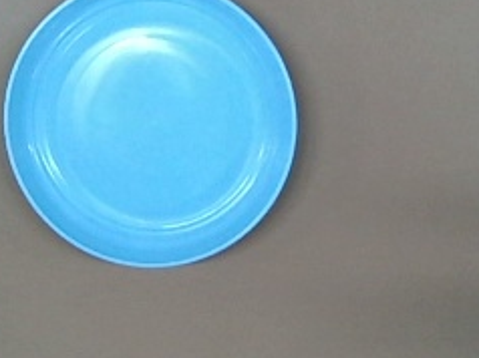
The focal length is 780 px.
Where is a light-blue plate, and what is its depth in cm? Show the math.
Position in the image: (151, 117)
Edge pixels: (3, 121), (298, 121)
Size in pixels = 298 − 3 = 295 px
True size ≈ 20.3 cm
Depth = focal length × true size / size in pixels = 780 × 20.3 / 295 = 53.7 cm
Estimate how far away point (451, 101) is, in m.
0.546
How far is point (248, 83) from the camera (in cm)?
53.7
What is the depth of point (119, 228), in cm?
55.0
